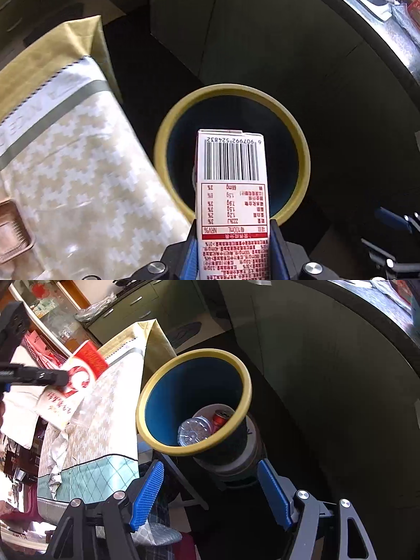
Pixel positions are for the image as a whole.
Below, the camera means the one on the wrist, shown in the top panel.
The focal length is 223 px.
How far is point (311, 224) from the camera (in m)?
1.005
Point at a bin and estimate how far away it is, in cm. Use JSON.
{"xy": [231, 94], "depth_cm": 34.0}
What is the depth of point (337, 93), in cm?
49.9
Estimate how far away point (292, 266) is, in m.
0.077
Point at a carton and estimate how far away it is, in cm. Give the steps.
Pixel: (231, 224)
Edge pixels: (197, 235), (269, 232)
Span in pixels = sqrt((269 - 197)^2 + (235 - 232)^2) = 72 px
Actual span: about 3.4 cm
Distance from the camera = focal length * actual span / span in pixels = 223 * 3.4 / 72 = 10.5 cm
